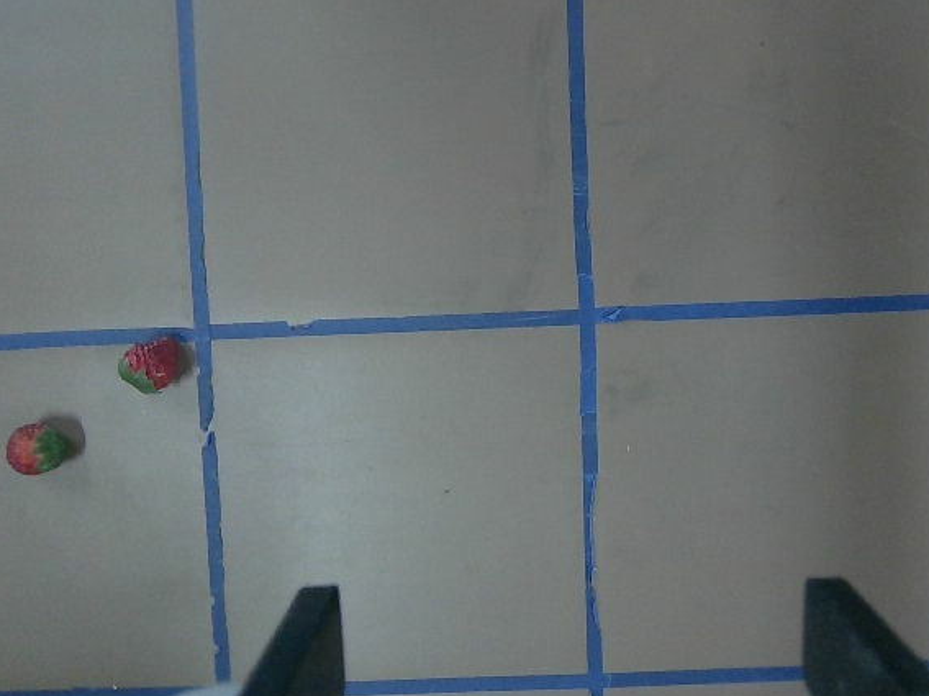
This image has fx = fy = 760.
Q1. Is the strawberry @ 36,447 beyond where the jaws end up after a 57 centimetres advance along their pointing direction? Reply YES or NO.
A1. NO

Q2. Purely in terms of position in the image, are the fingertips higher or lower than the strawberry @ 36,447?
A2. lower

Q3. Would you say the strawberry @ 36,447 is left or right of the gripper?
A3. left

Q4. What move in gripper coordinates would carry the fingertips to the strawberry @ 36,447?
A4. left 30.3 centimetres, down 4.7 centimetres, forward 29.3 centimetres

